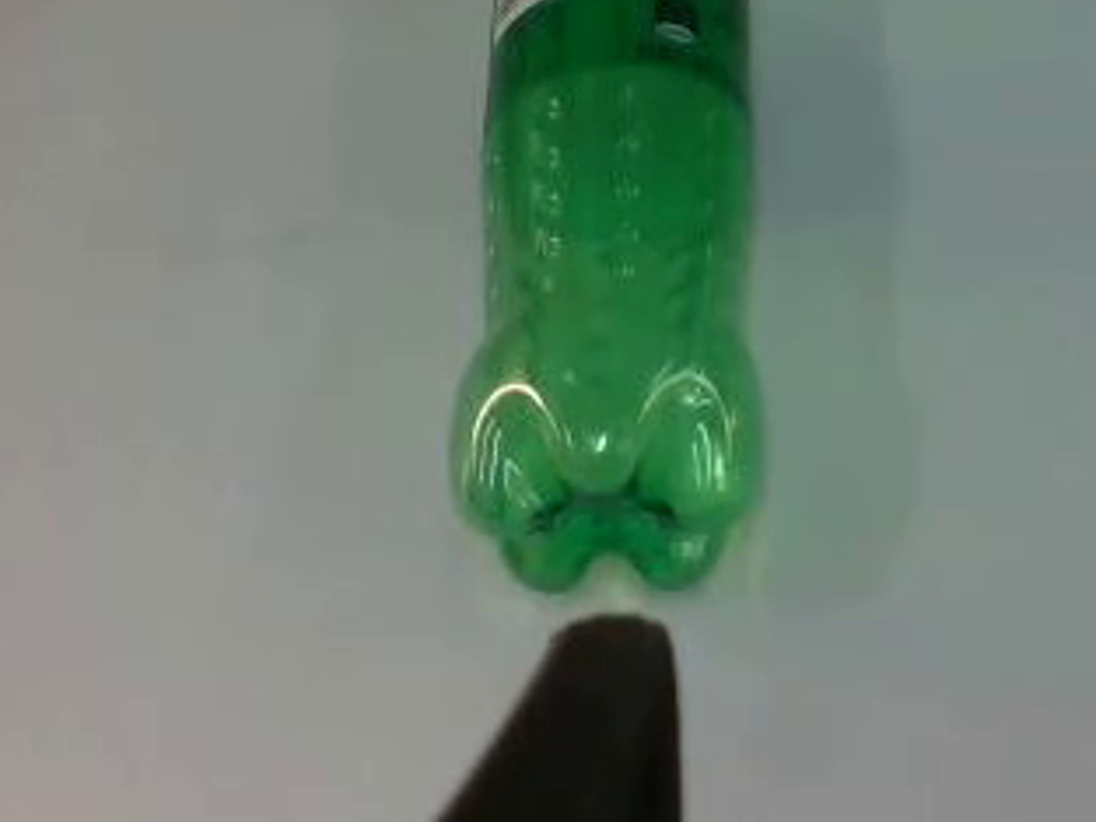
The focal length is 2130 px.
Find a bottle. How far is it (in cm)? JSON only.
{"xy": [607, 414], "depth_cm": 40.7}
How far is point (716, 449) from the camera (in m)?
0.415
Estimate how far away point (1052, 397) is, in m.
0.469
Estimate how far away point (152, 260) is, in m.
0.497
